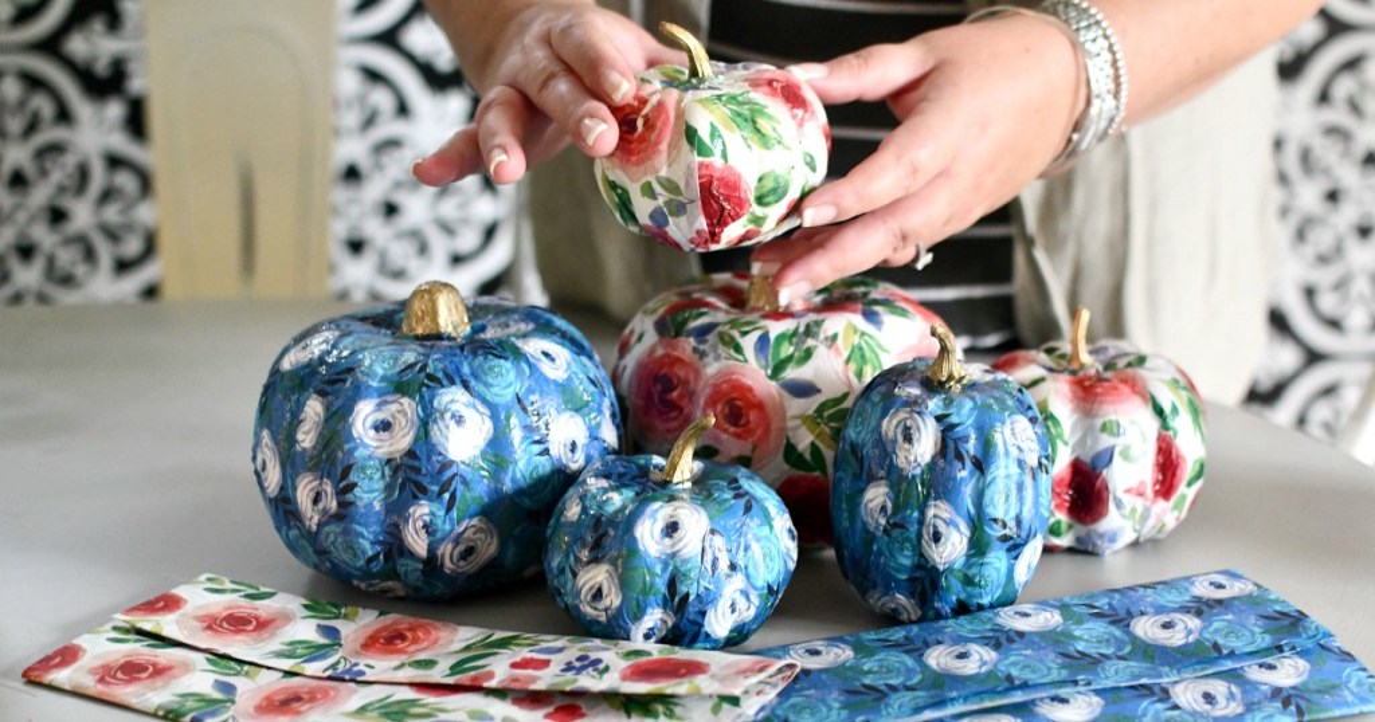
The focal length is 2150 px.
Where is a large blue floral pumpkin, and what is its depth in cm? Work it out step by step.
Position in the image: (430, 440)
Edges: (265, 495), (608, 383)
Size in pixels = √((608 - 265)² + (495 - 383)²) = 361 px
True size ≈ 13.5 cm
Depth = focal length × true size / size in pixels = 2150 × 13.5 / 361 = 80.4 cm
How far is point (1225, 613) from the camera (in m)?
0.783
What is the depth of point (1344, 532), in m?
0.885
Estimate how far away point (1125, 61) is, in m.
0.992
